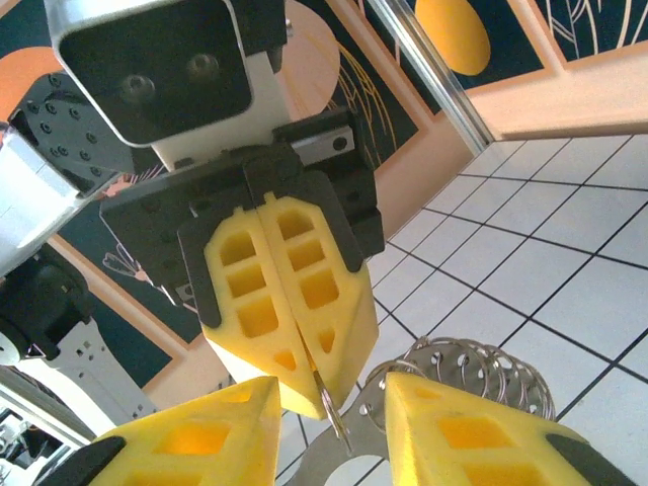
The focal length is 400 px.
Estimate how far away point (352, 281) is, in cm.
11.7
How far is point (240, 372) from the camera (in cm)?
11.5
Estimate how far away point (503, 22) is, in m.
0.603
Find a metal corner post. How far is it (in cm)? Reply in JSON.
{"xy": [449, 98], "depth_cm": 81.8}
